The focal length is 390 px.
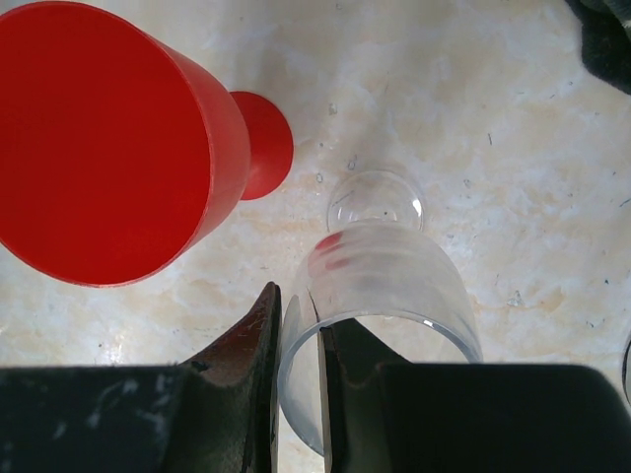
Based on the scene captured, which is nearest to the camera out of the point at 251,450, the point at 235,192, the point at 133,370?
the point at 133,370

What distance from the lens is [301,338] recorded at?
10.8cm

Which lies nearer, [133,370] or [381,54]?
[133,370]

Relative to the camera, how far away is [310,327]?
10.8cm

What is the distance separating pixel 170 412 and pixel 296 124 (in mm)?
251

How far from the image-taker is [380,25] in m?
0.242

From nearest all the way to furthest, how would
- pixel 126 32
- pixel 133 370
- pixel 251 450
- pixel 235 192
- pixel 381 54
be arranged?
1. pixel 133 370
2. pixel 251 450
3. pixel 126 32
4. pixel 235 192
5. pixel 381 54

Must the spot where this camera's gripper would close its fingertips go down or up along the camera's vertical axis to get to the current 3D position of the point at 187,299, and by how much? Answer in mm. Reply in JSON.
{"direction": "down", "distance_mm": 28}

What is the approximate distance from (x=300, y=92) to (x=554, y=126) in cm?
16.7

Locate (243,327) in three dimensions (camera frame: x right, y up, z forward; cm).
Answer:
(-1.9, -2.3, 9.9)

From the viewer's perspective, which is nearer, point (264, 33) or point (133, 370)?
point (133, 370)

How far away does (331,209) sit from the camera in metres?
0.278

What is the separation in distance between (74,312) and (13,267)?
0.063 metres

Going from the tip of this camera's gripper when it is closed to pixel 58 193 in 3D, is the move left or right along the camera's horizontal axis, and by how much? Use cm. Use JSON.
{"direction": "left", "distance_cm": 7.5}

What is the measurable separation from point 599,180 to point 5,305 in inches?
18.74

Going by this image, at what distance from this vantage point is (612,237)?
10.29 inches

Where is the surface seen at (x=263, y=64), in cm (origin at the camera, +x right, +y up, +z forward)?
(-3.4, 11.7, 25.7)

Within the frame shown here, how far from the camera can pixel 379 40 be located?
0.245 meters

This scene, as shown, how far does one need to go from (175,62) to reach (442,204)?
0.208 meters

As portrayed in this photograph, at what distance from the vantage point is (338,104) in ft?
0.848

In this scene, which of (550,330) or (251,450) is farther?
(550,330)

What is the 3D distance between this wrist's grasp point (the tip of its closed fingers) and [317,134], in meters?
0.148

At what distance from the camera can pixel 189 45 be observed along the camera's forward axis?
25.9 cm

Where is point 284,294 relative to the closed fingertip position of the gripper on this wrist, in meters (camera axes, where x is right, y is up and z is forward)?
(-0.020, -0.022, 0.151)

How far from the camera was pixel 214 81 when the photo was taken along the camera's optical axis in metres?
0.136

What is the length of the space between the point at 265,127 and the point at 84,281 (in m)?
0.168

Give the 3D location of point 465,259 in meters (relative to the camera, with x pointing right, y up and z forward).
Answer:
(0.108, -0.014, 0.277)
